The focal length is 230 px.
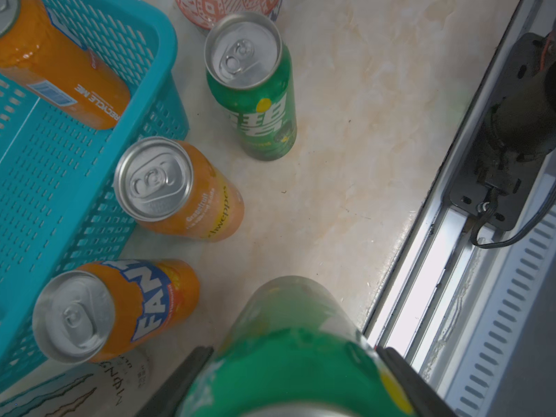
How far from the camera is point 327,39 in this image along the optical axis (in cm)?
28.1

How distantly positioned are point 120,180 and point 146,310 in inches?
3.33

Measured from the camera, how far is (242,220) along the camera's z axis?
0.26 metres

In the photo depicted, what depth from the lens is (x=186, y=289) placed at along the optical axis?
218 millimetres

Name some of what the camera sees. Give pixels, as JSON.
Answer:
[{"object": "green can", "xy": [288, 318]}]

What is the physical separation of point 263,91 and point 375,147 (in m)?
0.15

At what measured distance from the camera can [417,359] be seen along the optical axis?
22.1 centimetres

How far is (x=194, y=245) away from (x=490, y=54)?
38.9 centimetres

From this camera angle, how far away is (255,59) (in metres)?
0.16

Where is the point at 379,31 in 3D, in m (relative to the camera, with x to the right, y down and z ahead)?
(0.120, -0.194, 0.277)

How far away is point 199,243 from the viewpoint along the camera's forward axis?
26.1 centimetres

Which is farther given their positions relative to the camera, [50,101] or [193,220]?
[50,101]

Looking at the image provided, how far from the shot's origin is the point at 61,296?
0.483 ft

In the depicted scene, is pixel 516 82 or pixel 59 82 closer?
pixel 59 82

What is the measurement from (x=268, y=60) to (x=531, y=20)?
1.056 feet

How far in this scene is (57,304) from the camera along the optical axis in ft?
0.48

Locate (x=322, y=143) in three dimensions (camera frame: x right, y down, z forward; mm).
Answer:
(51, -67, 264)

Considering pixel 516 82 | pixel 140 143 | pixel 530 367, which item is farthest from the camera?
pixel 516 82
